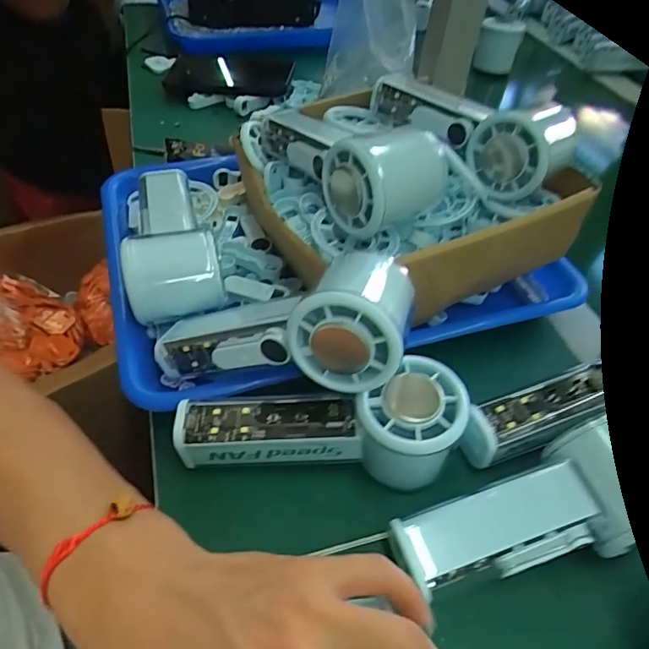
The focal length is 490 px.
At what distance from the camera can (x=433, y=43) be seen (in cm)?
51.0

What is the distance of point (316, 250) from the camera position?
0.995ft

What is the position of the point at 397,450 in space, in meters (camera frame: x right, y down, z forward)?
(0.036, 0.062, 0.239)

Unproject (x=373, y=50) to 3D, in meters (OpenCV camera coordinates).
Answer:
(0.045, -0.252, 0.449)

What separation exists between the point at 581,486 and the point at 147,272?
10.87 inches

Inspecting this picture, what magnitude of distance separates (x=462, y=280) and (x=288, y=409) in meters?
0.15

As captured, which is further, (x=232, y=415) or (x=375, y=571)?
(x=232, y=415)

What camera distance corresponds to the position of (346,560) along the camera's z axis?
0.20 metres

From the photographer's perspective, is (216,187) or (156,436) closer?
(156,436)

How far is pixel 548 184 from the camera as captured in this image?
34.5 centimetres

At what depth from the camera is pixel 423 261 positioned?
287mm

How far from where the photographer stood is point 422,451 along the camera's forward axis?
0.24m

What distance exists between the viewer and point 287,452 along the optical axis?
266mm

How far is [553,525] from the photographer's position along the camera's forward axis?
9.35 inches

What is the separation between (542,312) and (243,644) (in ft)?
0.91

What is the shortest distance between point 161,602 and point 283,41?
65.5 cm

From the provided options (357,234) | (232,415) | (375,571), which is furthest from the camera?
(357,234)

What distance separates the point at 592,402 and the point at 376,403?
0.420 ft

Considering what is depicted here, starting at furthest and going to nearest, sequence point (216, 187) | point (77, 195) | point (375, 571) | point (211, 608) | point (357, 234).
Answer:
point (77, 195) → point (216, 187) → point (357, 234) → point (375, 571) → point (211, 608)

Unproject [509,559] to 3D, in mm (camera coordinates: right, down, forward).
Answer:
(89, 114, 237)

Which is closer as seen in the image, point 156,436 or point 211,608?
point 211,608

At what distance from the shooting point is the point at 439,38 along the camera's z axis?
19.62 inches
